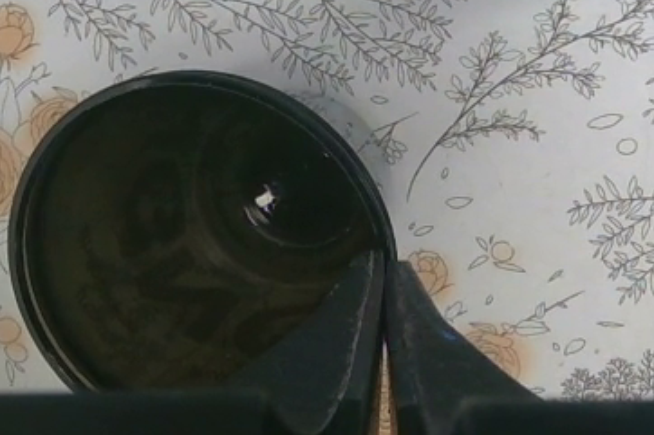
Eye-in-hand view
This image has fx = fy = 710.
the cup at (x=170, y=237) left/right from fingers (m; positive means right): -0.060
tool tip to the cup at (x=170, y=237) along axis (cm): 3.3
